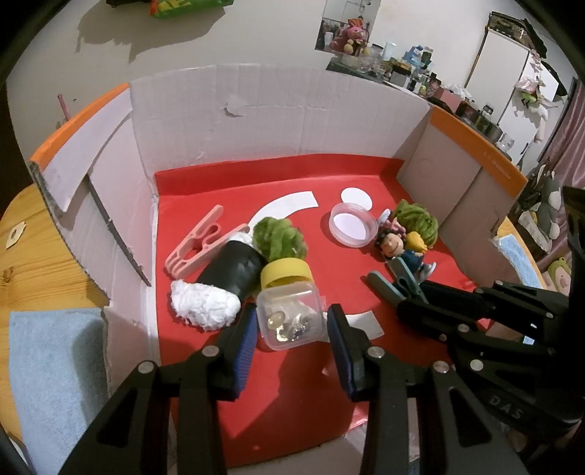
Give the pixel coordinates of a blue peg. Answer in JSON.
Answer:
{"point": null}
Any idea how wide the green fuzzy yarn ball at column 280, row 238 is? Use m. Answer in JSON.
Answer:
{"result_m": 0.031}
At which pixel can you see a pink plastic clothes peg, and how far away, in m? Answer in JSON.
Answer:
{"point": [196, 245], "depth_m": 0.142}
